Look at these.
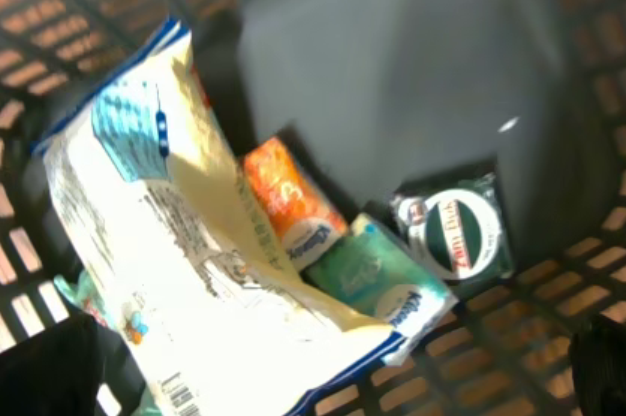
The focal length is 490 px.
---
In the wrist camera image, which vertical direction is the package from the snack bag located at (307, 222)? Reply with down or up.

down

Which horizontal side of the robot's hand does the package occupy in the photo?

left

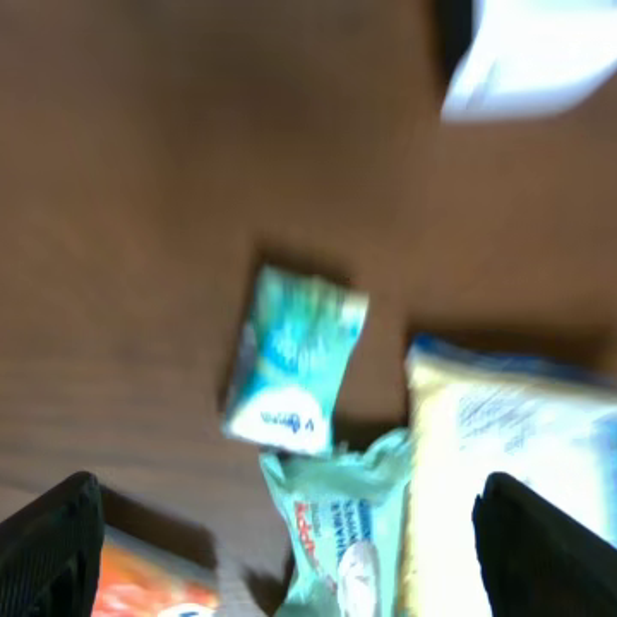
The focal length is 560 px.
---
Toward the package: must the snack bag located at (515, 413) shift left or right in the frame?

left

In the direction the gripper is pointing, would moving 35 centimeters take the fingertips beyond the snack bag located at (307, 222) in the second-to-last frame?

yes

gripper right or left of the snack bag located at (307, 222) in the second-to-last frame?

right

